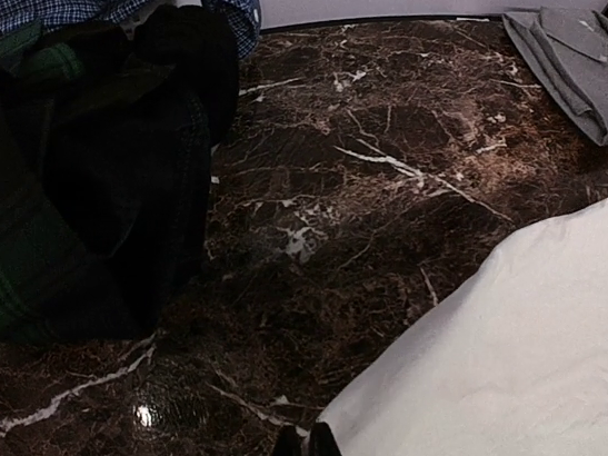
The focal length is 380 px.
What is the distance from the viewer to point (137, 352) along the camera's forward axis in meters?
0.235

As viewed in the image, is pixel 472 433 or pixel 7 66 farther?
pixel 472 433

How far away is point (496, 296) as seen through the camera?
9.16 inches

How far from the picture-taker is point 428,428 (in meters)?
0.200

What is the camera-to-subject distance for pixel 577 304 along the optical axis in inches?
9.22

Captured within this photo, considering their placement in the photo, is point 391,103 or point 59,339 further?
point 391,103

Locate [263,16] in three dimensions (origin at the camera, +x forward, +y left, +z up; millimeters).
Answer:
(393, 45, 245)

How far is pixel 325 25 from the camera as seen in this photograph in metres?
0.397

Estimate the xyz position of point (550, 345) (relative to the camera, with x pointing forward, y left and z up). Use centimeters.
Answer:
(22.4, -17.6, -8.2)

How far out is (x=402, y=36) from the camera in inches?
15.80

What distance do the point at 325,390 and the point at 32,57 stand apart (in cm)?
25.2

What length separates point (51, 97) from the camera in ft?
0.425

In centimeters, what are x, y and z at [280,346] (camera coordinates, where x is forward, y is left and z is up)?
(24.7, 1.6, -7.9)

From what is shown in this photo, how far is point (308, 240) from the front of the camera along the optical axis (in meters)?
0.281

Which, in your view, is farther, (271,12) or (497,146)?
(271,12)

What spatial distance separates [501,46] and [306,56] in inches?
10.84

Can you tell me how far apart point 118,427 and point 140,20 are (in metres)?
0.324

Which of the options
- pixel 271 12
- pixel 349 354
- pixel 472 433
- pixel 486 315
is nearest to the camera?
pixel 472 433

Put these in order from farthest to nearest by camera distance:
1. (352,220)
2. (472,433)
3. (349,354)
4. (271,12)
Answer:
(271,12)
(352,220)
(349,354)
(472,433)

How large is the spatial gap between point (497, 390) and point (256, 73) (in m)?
0.339

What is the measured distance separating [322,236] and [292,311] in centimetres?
6.1

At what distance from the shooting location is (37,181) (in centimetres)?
10.0

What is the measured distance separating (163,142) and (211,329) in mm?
139
